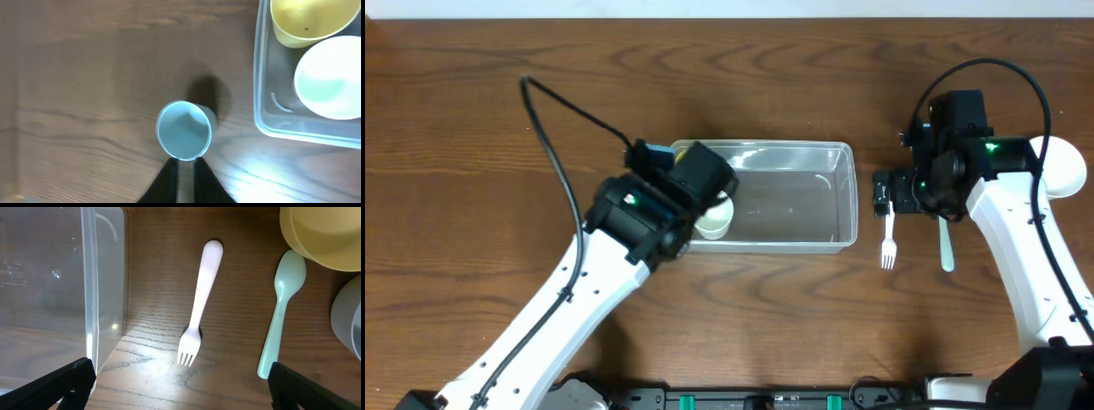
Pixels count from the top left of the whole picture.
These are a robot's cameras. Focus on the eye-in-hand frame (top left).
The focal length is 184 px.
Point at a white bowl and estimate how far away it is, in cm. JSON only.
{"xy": [330, 76], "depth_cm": 17.8}
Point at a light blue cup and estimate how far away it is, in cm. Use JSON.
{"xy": [184, 131], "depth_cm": 30.5}
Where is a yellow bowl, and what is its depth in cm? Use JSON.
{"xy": [308, 23], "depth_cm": 24.5}
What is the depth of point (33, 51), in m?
0.50
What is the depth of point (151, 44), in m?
0.35
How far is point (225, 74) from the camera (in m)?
0.30
